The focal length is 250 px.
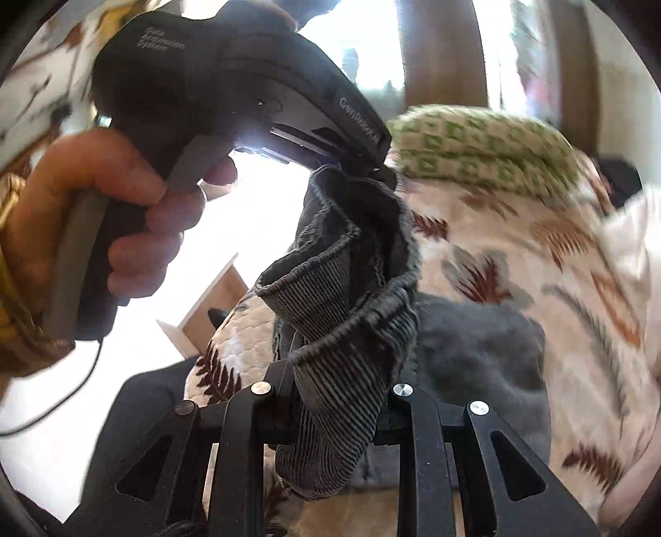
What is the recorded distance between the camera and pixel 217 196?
1885mm

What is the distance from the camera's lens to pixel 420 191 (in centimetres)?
47.8

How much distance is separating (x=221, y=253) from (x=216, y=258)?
0.87 inches

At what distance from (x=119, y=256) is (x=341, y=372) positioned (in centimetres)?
8.1

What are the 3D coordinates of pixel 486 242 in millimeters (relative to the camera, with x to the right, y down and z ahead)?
(253, -53, 348)

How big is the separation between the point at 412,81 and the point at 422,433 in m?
1.29

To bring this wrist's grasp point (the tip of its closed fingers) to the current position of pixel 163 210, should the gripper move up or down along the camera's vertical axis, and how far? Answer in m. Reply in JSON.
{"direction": "up", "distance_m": 0.058}

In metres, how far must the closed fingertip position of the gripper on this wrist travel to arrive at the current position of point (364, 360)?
0.06

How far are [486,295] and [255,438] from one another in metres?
0.31

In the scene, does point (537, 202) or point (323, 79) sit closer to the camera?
point (323, 79)

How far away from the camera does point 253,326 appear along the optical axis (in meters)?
0.31

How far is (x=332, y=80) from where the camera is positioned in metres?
0.05

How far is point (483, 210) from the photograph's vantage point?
16.08 inches

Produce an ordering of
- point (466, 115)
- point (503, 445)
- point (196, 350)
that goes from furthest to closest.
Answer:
point (196, 350), point (466, 115), point (503, 445)

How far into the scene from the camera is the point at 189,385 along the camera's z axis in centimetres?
27.1

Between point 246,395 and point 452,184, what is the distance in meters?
0.56

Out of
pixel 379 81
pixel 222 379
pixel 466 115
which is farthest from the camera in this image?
pixel 379 81

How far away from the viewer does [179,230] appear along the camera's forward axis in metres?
0.08

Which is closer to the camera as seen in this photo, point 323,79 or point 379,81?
point 323,79

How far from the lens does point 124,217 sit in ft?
0.20

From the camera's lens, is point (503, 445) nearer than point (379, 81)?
Yes

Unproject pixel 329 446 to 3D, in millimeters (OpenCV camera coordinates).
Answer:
(0, 61, 76)

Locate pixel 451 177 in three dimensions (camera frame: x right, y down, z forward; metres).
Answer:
(0.274, -0.218, 0.490)

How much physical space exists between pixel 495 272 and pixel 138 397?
0.52 metres

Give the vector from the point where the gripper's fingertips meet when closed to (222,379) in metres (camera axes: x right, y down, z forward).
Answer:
(-0.125, 0.085, 0.132)

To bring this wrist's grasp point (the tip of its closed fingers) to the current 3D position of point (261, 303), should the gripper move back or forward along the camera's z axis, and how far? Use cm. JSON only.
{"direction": "forward", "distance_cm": 21.1}

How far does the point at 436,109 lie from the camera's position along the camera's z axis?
0.44m
